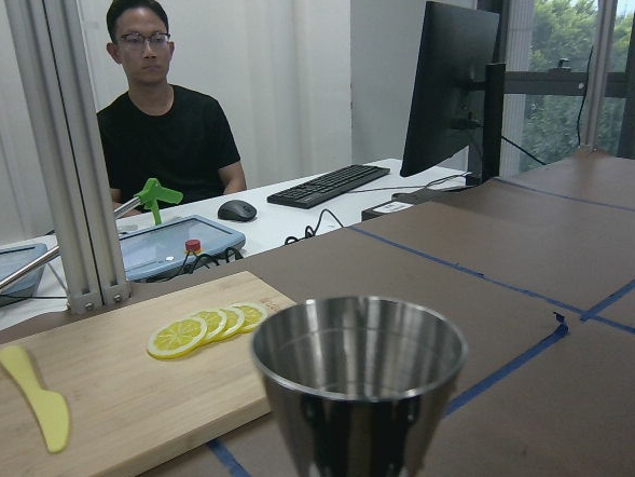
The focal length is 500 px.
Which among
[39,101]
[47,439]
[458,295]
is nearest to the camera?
[47,439]

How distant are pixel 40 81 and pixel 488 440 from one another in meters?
0.520

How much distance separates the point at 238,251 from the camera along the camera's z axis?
3.313 feet

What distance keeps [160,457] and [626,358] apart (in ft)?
1.355

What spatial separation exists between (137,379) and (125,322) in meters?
0.112

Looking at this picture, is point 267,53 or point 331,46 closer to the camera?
point 331,46

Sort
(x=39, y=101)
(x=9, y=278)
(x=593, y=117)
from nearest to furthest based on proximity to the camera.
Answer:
(x=39, y=101) < (x=9, y=278) < (x=593, y=117)

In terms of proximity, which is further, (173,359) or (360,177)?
(360,177)

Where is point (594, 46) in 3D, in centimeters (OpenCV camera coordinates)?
(65.6, -45.3, 119.1)

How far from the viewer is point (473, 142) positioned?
1.194 meters

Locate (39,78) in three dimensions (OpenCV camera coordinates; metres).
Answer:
(-0.275, -0.158, 0.493)

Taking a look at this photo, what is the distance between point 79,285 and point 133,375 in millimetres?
179

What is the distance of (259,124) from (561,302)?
246.4 centimetres

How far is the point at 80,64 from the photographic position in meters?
0.514

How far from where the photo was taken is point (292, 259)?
717mm

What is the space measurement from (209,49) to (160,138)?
3.871 ft

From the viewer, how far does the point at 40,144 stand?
513 millimetres

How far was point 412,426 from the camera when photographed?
0.639 ft

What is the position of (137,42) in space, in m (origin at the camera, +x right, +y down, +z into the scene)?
(-0.533, -0.580, 1.483)

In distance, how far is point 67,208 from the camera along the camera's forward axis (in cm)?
53.9

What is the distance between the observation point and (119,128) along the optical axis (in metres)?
1.581

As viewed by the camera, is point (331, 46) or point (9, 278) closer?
point (9, 278)

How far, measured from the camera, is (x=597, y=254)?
0.689 meters
